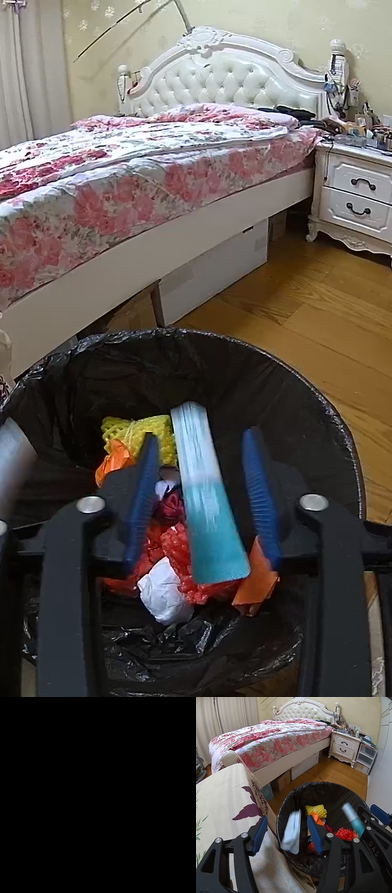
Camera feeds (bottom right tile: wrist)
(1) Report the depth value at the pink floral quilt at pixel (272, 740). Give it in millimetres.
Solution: The pink floral quilt at pixel (272, 740) has a depth from the camera of 574 mm.
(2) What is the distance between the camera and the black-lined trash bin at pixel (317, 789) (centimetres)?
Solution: The depth of the black-lined trash bin at pixel (317, 789) is 29.2 cm.
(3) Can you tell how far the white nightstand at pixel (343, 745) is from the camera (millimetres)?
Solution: From the lens, the white nightstand at pixel (343, 745) is about 1260 mm away.
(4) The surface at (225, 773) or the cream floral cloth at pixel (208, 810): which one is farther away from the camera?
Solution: Depth comparison of the surface at (225, 773) and the cream floral cloth at pixel (208, 810): the farther is the surface at (225, 773).
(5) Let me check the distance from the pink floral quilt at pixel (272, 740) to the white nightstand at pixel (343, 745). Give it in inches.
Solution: The Euclidean distance from the pink floral quilt at pixel (272, 740) to the white nightstand at pixel (343, 745) measures 51.0 in.
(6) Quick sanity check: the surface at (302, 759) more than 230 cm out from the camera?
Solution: no
